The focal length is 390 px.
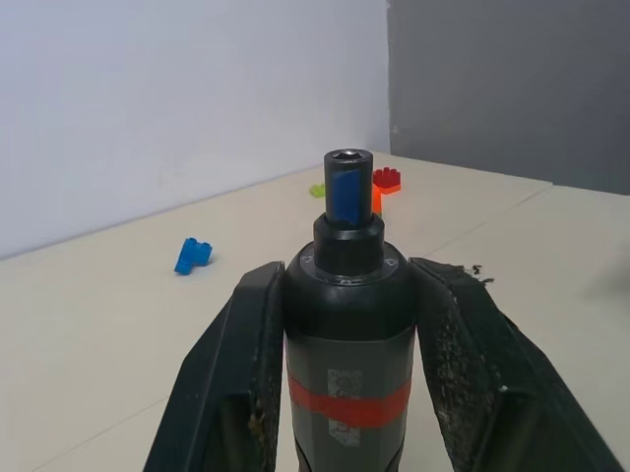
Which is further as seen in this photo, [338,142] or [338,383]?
[338,142]

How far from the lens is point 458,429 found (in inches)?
2.71

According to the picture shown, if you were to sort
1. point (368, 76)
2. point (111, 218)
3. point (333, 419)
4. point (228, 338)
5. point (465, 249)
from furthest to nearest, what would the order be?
1. point (368, 76)
2. point (111, 218)
3. point (465, 249)
4. point (333, 419)
5. point (228, 338)

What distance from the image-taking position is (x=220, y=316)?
7.3 cm

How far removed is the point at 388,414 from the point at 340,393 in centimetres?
1.4

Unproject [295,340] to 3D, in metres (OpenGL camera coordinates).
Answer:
(-0.004, -0.024, -0.089)

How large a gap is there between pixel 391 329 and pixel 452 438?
0.023 m

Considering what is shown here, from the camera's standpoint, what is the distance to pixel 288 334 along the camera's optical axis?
9.1 cm

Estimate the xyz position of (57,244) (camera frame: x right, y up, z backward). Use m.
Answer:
(-0.357, -0.010, -0.534)

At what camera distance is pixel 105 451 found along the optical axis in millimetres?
225

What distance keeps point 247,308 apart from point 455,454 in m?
0.047

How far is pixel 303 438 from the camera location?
0.098 m

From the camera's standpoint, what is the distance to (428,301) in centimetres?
8.2

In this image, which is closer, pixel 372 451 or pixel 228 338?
pixel 228 338

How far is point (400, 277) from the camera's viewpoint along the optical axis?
8.6 centimetres

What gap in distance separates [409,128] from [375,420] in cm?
82.6

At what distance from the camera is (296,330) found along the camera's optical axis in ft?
0.287
